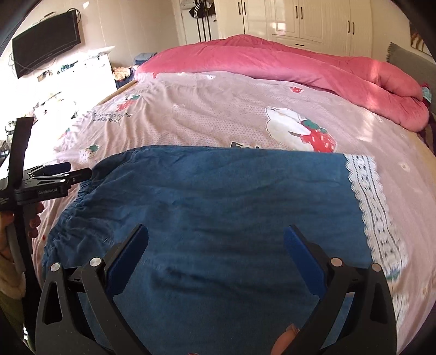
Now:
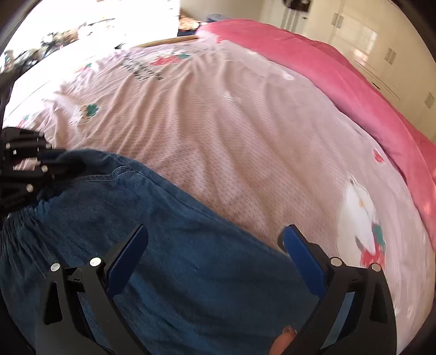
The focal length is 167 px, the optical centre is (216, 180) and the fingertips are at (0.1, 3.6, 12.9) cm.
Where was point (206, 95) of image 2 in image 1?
[163, 111]
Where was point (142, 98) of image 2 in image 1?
[125, 128]
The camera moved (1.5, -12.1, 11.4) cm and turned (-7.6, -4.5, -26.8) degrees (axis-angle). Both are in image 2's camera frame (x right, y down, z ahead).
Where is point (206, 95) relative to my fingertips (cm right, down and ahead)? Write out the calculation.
Same point in image 1: (163, 111)
Lens distortion: too large to triangulate
Estimated depth ≈ 24.9 cm
Right of the camera ≈ -1.5 cm
Down from the camera ≈ -13.7 cm
From the fingertips = (right, down, depth) - fingertips = (-1.5, -13.7, 24.9) - (0.1, 3.6, 12.9) = (-1.6, -17.3, 12.0) cm
Would closing now pinch that exact spot? no
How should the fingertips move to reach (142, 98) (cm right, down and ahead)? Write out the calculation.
Same point in image 1: (125, 128)
Lens distortion: large, but it mostly cancels out here
Corrected for the turn = (125, 128) rotated by (7.6, 4.5, 26.8) degrees = (174, 71)
Disparity in x = 174 - 142 = 32 px
Pixels from centre = 174 - 216 = -42 px
Depth = (focal length × move right - pixels from centre × move ahead) / disparity = (167 × 1.5 - (-42) × 11.4) / 32 = (250.5 - (-478.8)) / 32 = 729.3 / 32 = 22.8 cm
Right of the camera ≈ -11.9 cm
Down from the camera ≈ -13.2 cm
From the fingertips = (right, down, depth) - fingertips = (-11.9, -13.2, 22.8) - (0.1, 3.6, 12.9) = (-12.0, -16.8, 9.9) cm
Would closing now pinch that exact spot? no
